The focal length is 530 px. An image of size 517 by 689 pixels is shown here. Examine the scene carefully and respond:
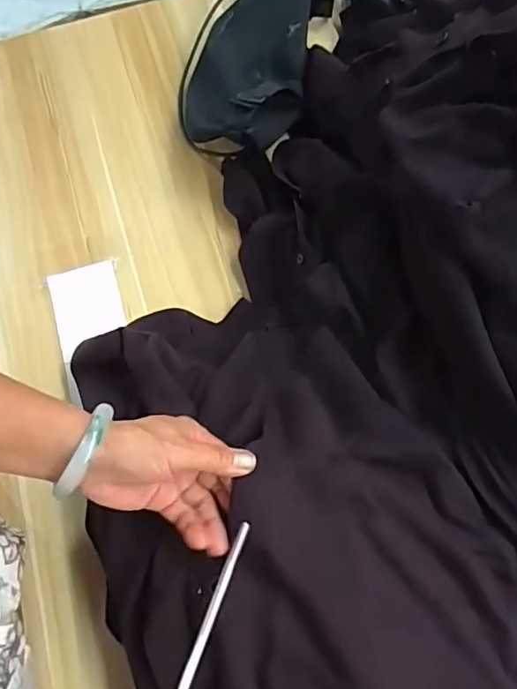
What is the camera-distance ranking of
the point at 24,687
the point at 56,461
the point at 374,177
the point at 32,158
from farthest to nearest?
the point at 32,158 → the point at 374,177 → the point at 24,687 → the point at 56,461

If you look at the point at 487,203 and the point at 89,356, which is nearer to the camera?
the point at 487,203

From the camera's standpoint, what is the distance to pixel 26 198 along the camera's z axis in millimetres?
678

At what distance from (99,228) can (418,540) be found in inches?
18.34

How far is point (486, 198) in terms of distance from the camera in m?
0.391

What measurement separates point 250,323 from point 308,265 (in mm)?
83

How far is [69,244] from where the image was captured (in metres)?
0.641

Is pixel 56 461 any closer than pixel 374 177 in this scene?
Yes

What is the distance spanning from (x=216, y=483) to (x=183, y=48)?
55.5 centimetres

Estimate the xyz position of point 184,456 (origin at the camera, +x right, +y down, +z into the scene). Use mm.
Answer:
(-52, 77, 372)

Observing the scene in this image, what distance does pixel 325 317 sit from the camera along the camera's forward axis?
0.512 m

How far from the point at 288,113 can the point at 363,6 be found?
226 millimetres

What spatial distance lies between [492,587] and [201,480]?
224mm

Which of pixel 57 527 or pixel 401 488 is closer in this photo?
pixel 401 488

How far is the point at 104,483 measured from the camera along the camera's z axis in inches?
14.22

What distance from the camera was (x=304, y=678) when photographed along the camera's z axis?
1.147 feet

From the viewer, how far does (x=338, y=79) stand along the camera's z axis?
1.961 feet

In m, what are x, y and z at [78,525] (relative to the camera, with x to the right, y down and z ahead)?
(-0.180, 0.180, 0.533)

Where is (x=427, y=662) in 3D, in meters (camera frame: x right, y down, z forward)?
(0.108, 0.204, 0.359)

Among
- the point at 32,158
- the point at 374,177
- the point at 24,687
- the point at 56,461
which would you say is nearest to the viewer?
the point at 56,461

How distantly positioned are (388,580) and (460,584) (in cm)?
5.5

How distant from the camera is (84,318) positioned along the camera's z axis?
1.928ft

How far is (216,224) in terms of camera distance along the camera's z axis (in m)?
0.626
